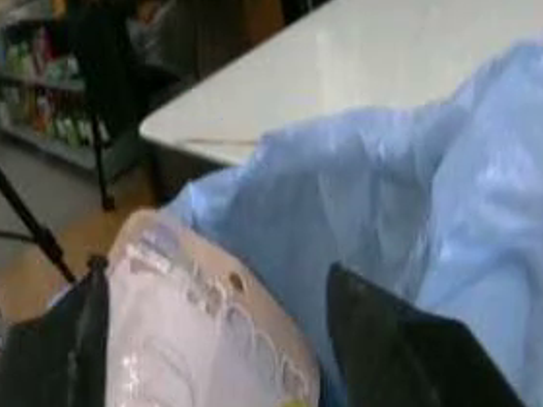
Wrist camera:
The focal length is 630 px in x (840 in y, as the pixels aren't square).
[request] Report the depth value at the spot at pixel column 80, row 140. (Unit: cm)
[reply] 293.6cm
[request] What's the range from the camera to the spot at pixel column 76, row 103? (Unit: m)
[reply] 2.841m
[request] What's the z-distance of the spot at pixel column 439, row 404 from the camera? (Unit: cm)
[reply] 9.9cm
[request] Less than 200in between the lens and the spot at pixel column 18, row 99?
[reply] yes
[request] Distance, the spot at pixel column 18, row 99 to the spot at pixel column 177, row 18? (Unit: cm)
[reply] 187.1cm
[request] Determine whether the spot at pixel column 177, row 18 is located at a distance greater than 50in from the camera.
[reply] yes
